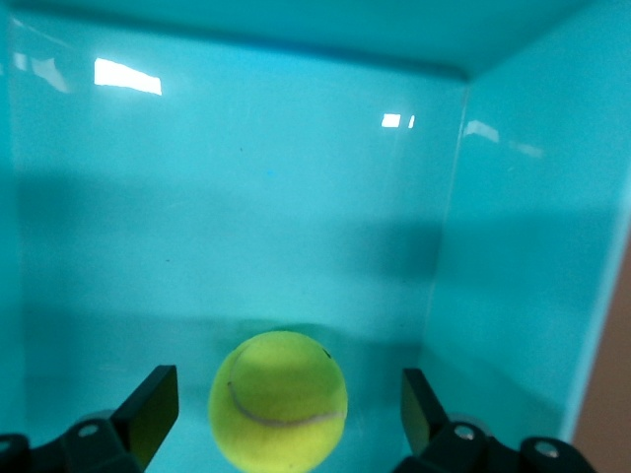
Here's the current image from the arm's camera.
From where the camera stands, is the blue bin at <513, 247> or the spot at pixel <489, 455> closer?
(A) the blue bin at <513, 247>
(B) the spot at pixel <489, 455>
(B) the spot at pixel <489, 455>
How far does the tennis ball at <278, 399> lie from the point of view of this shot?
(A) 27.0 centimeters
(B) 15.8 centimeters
(B) 15.8 centimeters
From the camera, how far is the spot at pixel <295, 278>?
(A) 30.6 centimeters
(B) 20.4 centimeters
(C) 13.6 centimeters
(B) 20.4 centimeters
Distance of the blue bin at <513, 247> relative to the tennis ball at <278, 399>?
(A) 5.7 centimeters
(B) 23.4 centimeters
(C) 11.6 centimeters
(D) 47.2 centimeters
(C) 11.6 centimeters
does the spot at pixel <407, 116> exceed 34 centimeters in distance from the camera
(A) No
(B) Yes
(A) No
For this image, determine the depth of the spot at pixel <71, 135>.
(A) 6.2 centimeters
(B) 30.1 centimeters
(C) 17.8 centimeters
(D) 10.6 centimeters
(C) 17.8 centimeters
